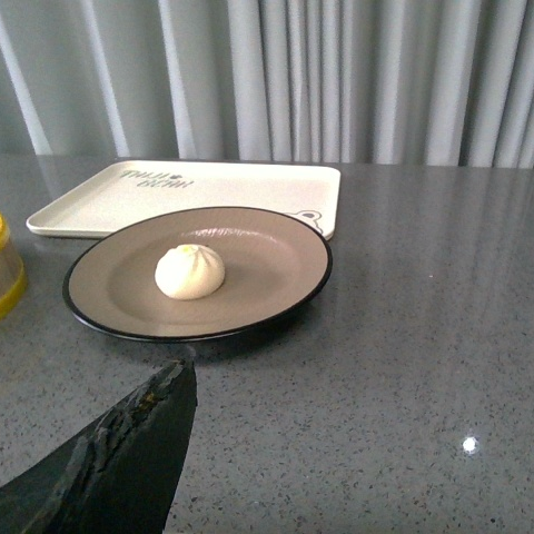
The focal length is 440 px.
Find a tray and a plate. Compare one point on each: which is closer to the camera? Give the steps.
Tray: at (134, 191), depth ≈ 58.5 cm
Plate: at (277, 258), depth ≈ 41.3 cm
Compare the depths: 41.3 < 58.5
Answer: plate
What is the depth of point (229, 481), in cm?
24.3
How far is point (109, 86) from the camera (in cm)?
71.0
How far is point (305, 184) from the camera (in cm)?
60.0
